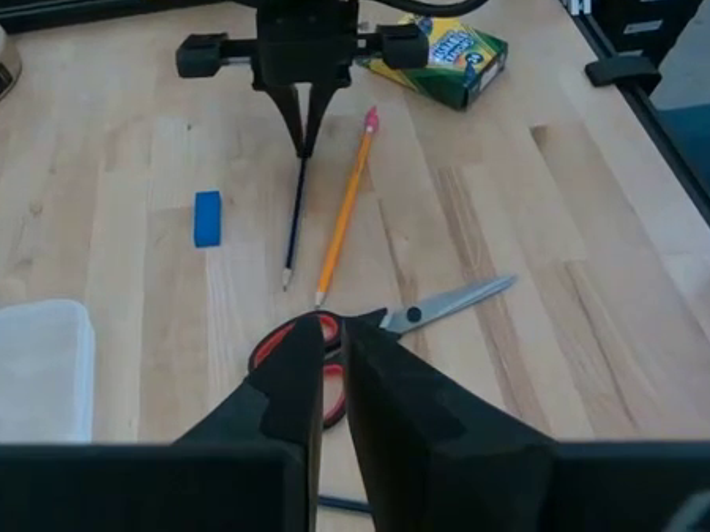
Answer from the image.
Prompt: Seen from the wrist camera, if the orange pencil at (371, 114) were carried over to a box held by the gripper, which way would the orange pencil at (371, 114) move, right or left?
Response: left

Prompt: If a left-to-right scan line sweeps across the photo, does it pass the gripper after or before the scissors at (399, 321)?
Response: before

